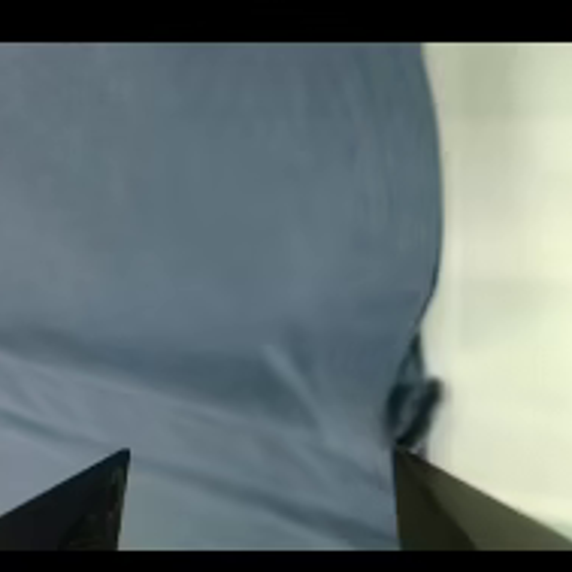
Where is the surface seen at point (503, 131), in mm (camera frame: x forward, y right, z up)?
(178, 54, 38)

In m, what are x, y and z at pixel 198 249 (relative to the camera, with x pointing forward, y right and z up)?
(0.243, -0.031, 0.013)

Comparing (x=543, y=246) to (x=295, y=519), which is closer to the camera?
(x=543, y=246)

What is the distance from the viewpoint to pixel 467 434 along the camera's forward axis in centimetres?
22.4

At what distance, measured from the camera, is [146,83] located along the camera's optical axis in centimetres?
22.3

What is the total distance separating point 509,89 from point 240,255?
10.0 centimetres

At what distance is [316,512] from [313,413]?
0.167 feet

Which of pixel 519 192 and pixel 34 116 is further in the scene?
pixel 34 116

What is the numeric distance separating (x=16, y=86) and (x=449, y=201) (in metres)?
0.158

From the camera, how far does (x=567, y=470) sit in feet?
0.700

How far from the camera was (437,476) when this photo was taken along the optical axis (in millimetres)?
172

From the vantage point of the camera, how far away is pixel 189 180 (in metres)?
0.232

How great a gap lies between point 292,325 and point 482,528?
111 millimetres

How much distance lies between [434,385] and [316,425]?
0.052m

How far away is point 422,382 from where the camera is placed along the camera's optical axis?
0.223 m

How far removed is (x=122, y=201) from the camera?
249 millimetres

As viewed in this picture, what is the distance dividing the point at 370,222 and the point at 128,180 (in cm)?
9.0

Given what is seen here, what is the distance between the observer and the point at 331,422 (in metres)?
0.250

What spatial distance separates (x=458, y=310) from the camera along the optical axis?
20.6cm

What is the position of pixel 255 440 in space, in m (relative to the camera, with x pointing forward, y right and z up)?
(0.274, -0.012, -0.062)
